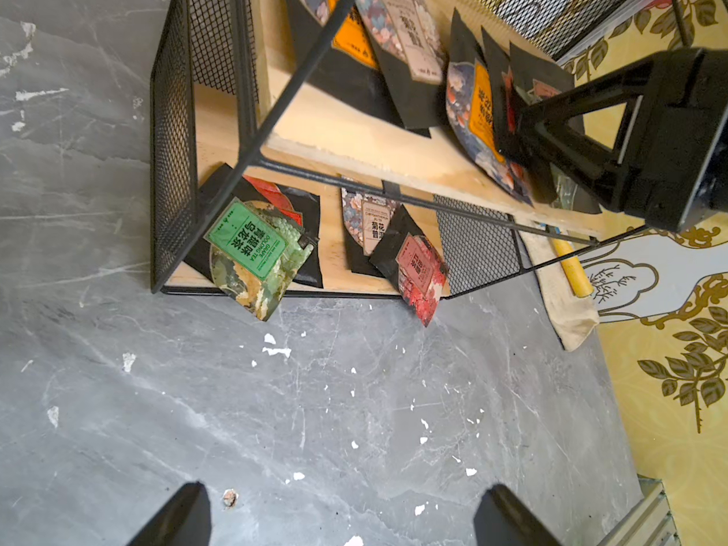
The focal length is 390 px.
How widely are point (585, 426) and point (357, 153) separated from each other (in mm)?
568

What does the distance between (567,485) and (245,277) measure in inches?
18.46

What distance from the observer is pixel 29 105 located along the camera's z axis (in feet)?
0.751

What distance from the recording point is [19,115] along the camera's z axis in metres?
0.224

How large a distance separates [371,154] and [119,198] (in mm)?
188

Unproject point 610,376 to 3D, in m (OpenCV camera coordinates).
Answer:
(0.438, 0.176, 0.721)

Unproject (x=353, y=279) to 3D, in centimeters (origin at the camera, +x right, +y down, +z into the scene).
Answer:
(-1.1, 0.6, 33.8)

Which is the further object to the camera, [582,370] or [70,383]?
[582,370]

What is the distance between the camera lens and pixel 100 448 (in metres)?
0.204

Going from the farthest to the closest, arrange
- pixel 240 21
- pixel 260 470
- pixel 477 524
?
pixel 260 470, pixel 240 21, pixel 477 524

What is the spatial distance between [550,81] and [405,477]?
1.021ft

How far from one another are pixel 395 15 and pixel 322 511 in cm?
29.5

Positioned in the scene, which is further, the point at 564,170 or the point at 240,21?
the point at 564,170

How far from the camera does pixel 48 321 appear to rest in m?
0.205

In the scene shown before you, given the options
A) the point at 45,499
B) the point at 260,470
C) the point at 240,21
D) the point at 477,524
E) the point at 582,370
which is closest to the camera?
the point at 477,524

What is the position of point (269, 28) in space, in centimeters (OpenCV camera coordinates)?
(-3.5, -8.2, 14.0)

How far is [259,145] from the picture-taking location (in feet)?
0.416

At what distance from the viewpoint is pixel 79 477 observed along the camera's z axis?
195mm

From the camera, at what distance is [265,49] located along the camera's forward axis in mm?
137

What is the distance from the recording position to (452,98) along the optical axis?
19.9 cm

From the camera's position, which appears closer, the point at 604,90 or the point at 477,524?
the point at 477,524

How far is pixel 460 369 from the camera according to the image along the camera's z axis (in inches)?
16.50

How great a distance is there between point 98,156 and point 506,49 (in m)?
0.273
